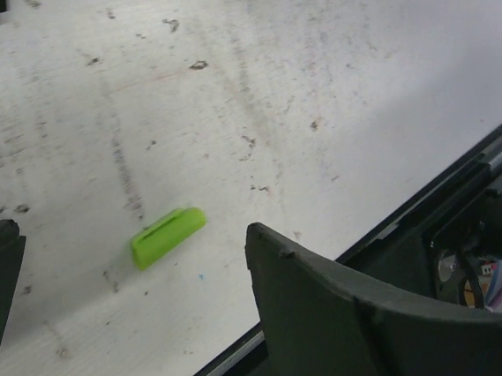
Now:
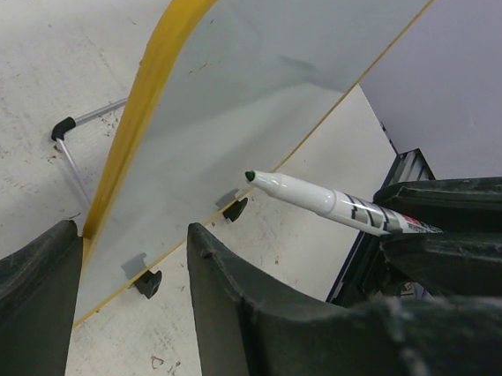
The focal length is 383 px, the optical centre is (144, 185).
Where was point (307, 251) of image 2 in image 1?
[372, 138]
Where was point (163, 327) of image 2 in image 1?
[11, 116]
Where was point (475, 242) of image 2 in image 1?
moved
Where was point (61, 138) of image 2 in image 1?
out of view
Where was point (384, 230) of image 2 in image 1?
moved
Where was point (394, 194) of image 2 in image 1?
moved
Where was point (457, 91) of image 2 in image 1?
out of view
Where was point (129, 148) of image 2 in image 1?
moved
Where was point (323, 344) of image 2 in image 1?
on the gripper
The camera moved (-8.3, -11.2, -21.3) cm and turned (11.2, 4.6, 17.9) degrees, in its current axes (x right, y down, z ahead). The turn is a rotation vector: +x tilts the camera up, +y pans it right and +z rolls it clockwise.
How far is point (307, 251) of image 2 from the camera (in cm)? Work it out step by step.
Match in image 1: (372, 138)
Lens distortion: small
Without the rotation = (372, 138) rotated by (-11.2, -4.6, -17.9) degrees = (316, 153)
Shift in y = 153 - 251 = -98 px
Pixels from centre = 153 - 185 = -32 px
Depth = (focal length * move down - pixels from centre * move ahead) / shift = (383 * (-11.2) - (-32) * (-21.3)) / (-98) = (-4289.6 - 681.6) / (-98) = -4971.2 / (-98) = 50.7 cm
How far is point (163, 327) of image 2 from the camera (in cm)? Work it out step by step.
Match in image 1: (11, 116)
Lens distortion: small
Without the rotation = (11, 116) rotated by (-11.2, -4.6, -17.9) degrees = (-27, 240)
Shift in x = -27 - 163 = -190 px
Pixels from centre = -27 - 144 = -171 px
Depth = (focal length * move right - pixels from centre * move ahead) / shift = (383 * (-8.3) - (-171) * (-21.3)) / (-190) = (-3178.9 - 3642.3) / (-190) = -6821.2 / (-190) = 35.9 cm
